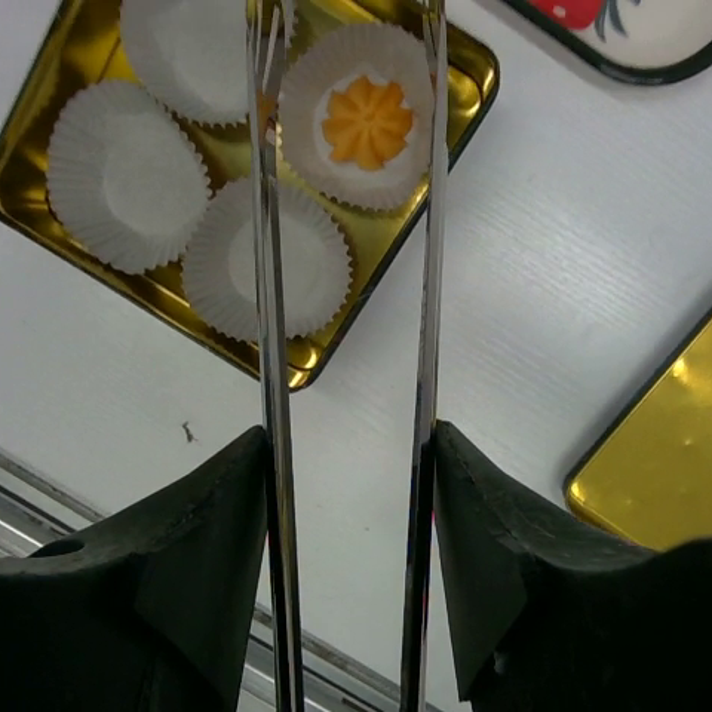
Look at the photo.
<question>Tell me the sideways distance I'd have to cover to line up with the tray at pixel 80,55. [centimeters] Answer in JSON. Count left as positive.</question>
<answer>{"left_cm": 12.4}</answer>
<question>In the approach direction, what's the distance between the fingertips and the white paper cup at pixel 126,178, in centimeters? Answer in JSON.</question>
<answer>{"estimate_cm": 17.8}</answer>
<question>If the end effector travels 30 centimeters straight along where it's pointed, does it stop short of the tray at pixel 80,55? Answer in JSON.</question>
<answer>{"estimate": false}</answer>
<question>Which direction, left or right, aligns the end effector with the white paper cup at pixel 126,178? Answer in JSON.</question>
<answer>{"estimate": "left"}</answer>
